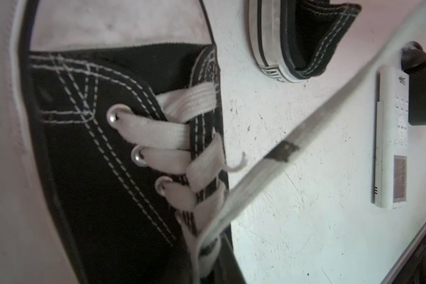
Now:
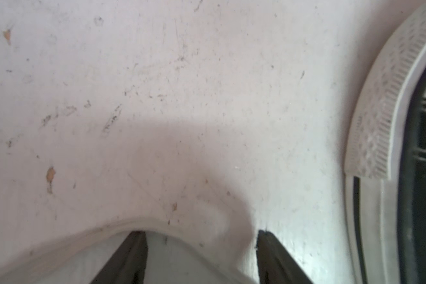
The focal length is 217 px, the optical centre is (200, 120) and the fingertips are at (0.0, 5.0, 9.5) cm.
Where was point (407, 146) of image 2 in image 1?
[30, 110]
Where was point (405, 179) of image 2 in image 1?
[40, 146]
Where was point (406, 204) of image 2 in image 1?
[46, 172]
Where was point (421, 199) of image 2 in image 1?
[58, 162]
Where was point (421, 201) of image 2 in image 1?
[59, 164]
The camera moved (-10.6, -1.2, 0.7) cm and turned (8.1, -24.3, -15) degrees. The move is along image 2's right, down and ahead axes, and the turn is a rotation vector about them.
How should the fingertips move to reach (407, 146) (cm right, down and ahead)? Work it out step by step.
Same point in image 1: (30, 110)
Lens distortion: small
Corrected for the turn = (30, 110) rotated by (-8.1, 24.3, 15) degrees = (149, 115)
Shift in x = 149 − 407 = -258 px
Pixels from centre = 149 − 200 = -51 px
Depth = (focal length × move right − pixels from centre × move ahead) ÷ shift = (217 × (-10.6) − (-51) × 0.7) ÷ (-258) = (-2300.2 − (-35.7)) ÷ (-258) = -2264.5 ÷ (-258) = 8.8 cm
Right of the camera = (x − centre x) × depth ÷ focal length = (407 − 200) × 8.8 ÷ 217 = 8.4 cm
Down from the camera = (y − centre y) × depth ÷ focal length = (146 − 120) × 8.8 ÷ 217 = 1.1 cm
Offset = (right, down, depth) − fingertips = (8.4, 1.1, 8.8) − (0.0, 5.0, 9.5) = (8.4, -3.9, -0.7) cm
Would closing now pinch that exact spot? no
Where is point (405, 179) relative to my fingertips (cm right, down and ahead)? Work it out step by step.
Same point in image 1: (40, 146)
Lens distortion: small
Corrected for the turn = (40, 146) rotated by (-8.1, 24.3, 15) degrees = (147, 145)
Shift in x = 147 − 405 = -258 px
Pixels from centre = 147 − 200 = -53 px
Depth = (focal length × move right − pixels from centre × move ahead) ÷ shift = (217 × (-10.6) − (-53) × 0.7) ÷ (-258) = (-2300.2 − (-37.1)) ÷ (-258) = -2263.1 ÷ (-258) = 8.8 cm
Right of the camera ≈ 8.3 cm
Down from the camera ≈ 2.2 cm
Offset = (right, down, depth) − fingertips = (8.3, 2.2, 8.8) − (0.0, 5.0, 9.5) = (8.3, -2.8, -0.7) cm
Would closing now pinch that exact spot? no
